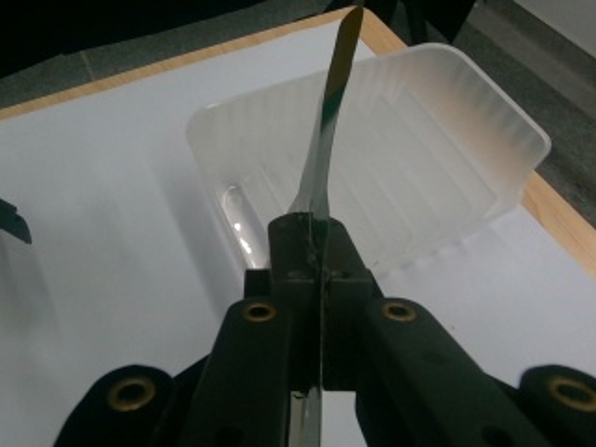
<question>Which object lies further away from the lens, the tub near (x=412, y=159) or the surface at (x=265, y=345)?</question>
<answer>The tub near (x=412, y=159)</answer>
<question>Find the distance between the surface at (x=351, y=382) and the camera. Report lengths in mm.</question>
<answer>82 millimeters</answer>
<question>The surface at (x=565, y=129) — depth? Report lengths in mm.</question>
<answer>1404 millimeters</answer>
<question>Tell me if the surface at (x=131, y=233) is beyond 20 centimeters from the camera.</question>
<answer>Yes</answer>
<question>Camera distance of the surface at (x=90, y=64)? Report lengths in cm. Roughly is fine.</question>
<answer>124 centimeters</answer>
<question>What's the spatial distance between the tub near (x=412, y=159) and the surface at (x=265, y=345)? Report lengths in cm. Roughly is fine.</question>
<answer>29 centimeters</answer>
